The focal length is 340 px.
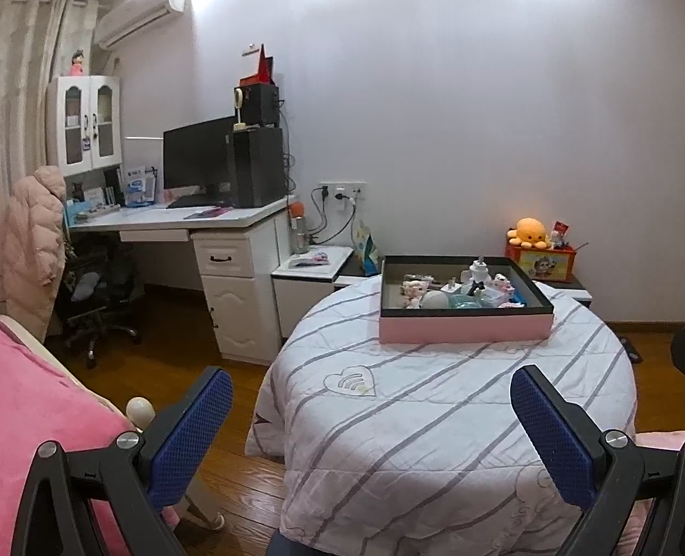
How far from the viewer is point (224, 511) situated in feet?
2.727

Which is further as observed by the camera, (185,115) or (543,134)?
(185,115)

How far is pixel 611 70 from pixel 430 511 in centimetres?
197.0

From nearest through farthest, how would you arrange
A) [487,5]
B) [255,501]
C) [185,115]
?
[255,501] → [487,5] → [185,115]

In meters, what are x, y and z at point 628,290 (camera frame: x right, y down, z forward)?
(1.648, 0.082, 1.421)

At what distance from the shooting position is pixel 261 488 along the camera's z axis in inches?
36.68

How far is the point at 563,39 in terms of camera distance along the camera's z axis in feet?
3.508

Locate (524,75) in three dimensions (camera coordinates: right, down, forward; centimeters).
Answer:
(85.0, -97.2, 121.8)

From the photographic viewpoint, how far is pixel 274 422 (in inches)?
20.08

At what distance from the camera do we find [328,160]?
1642 mm

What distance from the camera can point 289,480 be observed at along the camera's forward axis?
0.369 meters

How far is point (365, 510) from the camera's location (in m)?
0.310

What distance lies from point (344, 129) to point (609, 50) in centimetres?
151.4

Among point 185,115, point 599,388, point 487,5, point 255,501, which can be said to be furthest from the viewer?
point 185,115

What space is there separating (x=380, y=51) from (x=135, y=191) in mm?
1829

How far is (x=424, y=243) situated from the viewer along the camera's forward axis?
1.670 meters

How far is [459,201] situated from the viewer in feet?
5.068

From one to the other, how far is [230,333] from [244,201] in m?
0.624

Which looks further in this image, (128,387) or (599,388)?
(128,387)

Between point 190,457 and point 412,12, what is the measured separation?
71.42 inches

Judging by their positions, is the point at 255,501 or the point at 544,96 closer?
the point at 255,501

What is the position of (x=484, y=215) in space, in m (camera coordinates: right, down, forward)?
(0.698, -0.311, 1.536)

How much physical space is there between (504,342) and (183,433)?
49.6 cm
